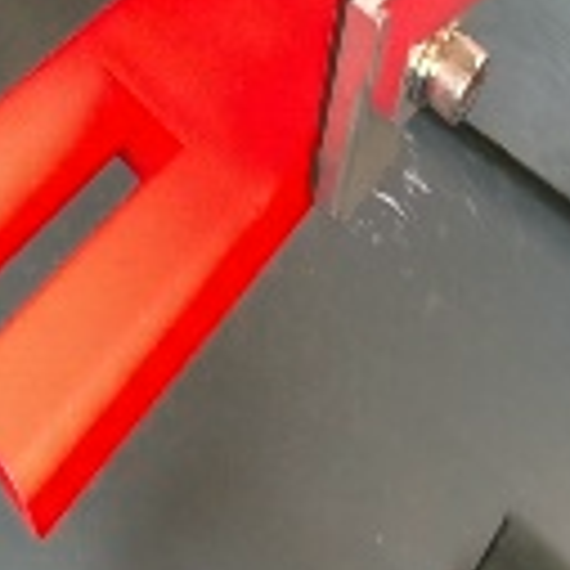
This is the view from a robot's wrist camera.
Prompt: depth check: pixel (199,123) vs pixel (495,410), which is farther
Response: pixel (495,410)

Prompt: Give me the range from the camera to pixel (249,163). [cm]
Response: 13.4

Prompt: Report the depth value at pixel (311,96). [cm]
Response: 14.3

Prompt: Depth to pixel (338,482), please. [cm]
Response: 24.5

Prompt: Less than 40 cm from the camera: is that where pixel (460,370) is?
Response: yes

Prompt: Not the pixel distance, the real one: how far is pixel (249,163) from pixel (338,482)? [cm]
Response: 13.1

